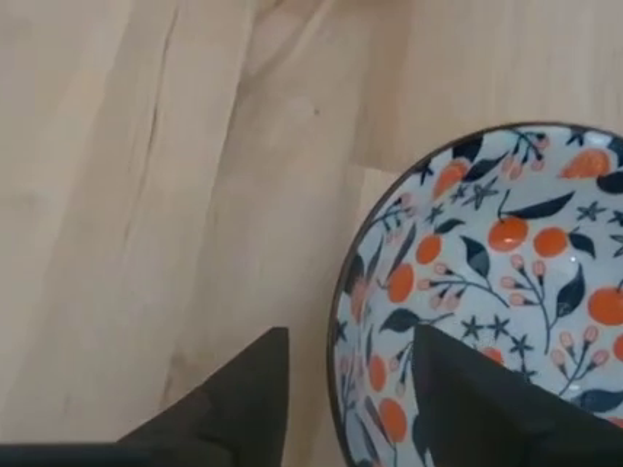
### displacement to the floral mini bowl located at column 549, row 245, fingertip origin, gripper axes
Right: 66 mm, up: 9 mm, forward: 48 mm

